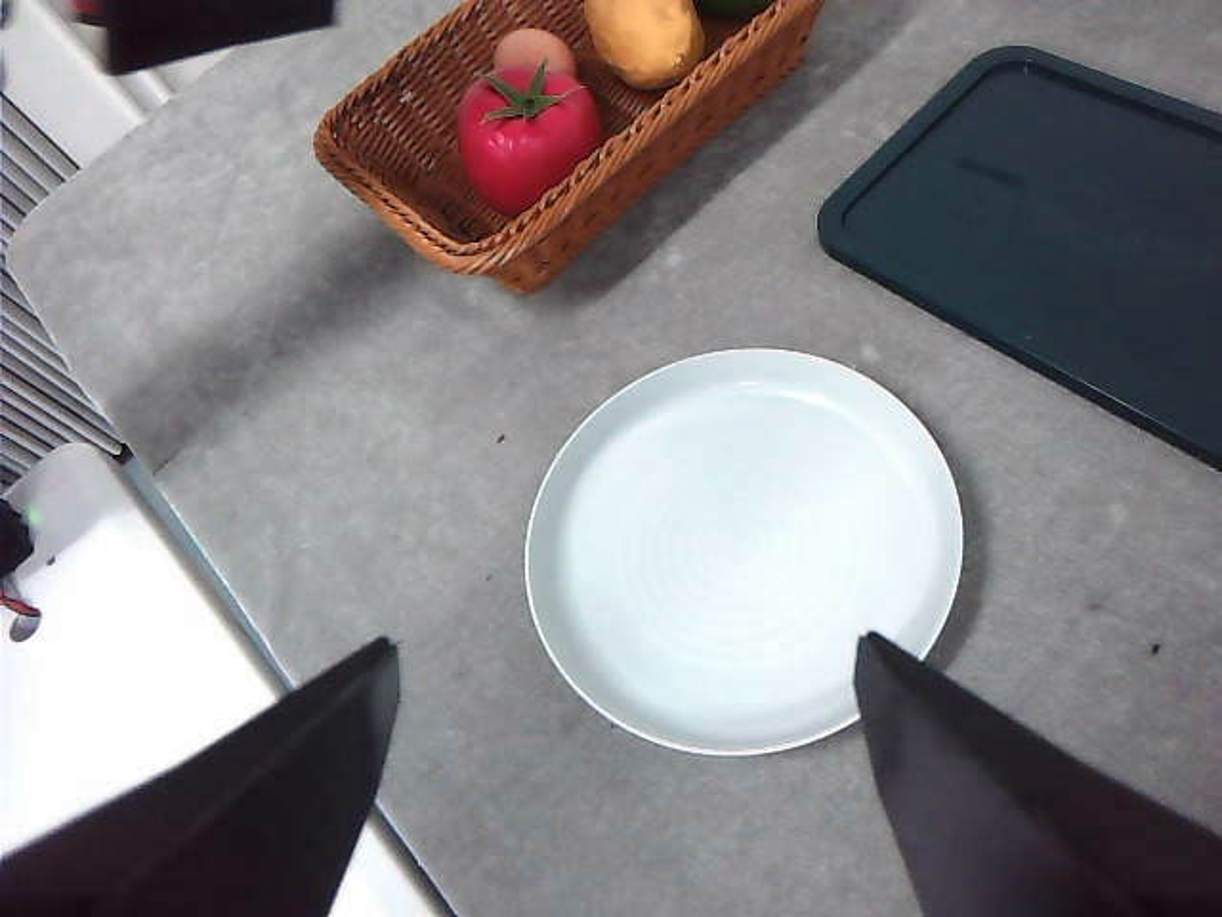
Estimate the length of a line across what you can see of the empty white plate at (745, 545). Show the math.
Real span ≈ 18.5 cm
Edges: (580, 695), (904, 403)
Span in the image = √((904 - 580)² + (695 - 403)²) = 436 px
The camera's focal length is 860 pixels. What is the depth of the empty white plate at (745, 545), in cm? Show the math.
Depth = focal length · real span / span in the image = 860 · 18.5 / 436 = 36.5 cm
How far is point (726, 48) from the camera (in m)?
0.442
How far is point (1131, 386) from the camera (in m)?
0.358
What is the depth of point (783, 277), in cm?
44.3
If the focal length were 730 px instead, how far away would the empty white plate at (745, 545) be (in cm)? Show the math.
Depth = focal length · real span / span in the image = 730 · 18.5 / 436 = 31.0 cm
